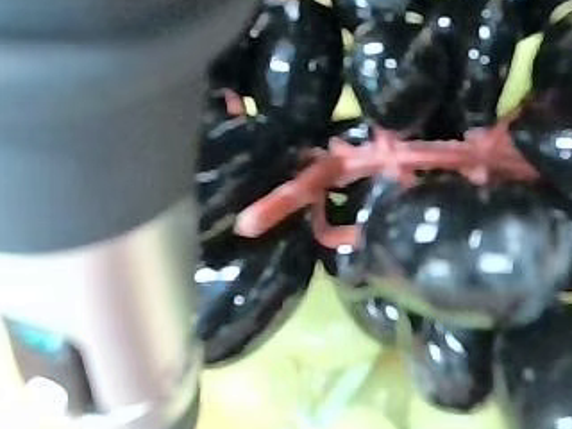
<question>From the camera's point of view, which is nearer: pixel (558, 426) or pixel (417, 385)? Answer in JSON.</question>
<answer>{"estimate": "pixel (558, 426)"}</answer>
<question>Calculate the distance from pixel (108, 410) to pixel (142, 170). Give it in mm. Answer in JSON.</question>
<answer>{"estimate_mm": 36}</answer>
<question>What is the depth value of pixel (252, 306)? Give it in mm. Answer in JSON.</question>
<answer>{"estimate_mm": 108}</answer>
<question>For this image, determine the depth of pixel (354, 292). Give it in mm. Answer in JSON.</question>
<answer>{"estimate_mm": 104}</answer>
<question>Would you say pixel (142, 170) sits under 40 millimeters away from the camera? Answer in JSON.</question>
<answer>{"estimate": false}</answer>
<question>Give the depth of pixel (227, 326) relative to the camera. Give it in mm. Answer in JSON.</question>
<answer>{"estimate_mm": 104}</answer>
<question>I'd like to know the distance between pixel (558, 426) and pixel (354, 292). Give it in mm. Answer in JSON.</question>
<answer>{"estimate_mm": 38}</answer>
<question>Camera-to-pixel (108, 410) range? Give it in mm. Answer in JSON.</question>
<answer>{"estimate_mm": 80}</answer>
